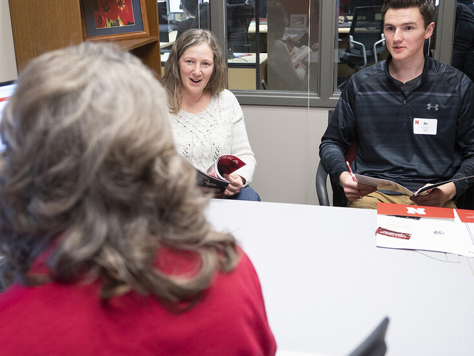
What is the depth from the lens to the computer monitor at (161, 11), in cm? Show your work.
Opposite edges: (161, 0), (163, 24)
Physical span across the view ~ 15.1 cm
Span in pixels = sqrt((163 - 161)**2 + (24 - 0)**2) = 24 px
Focal length ~ 520 px
Distance = focal length * physical span / span in pixels = 520 * 15.1 / 24 = 327.2 cm
